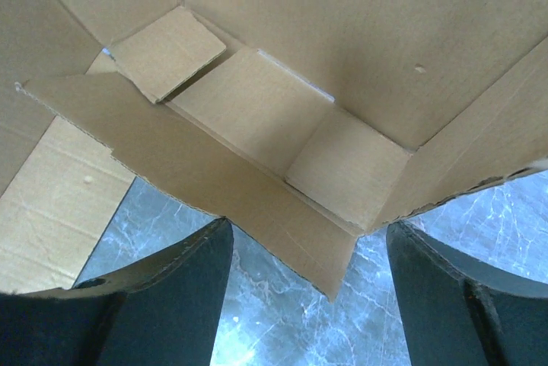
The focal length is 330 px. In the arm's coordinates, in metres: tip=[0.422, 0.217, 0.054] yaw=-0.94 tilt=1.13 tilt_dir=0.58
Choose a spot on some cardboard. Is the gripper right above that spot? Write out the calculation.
Cardboard: pixel (481, 89)
Spot straight below the gripper: (305, 227)
Offset right in the image ≈ 0.068 m
Offset up in the image ≈ 0.048 m
Image right, in the arm's axes = (cos(yaw), sin(yaw)) = (cos(-0.94), sin(-0.94)) = (0.590, -0.808)
Image up, in the arm's axes = (-sin(yaw), cos(yaw)) = (0.808, 0.590)
Move = offset right × image right + offset up × image up = 0.068 × (0.590, -0.808) + 0.048 × (0.808, 0.590) = (0.079, -0.027) m
Goal = tip + move = (0.422, 0.217) + (0.079, -0.027) = (0.501, 0.190) m
Length of the move = √(0.079² + (-0.027)²) = 0.083 m
Lined up (within 0.02 m)? 0.083 ≥ 0.02, so no
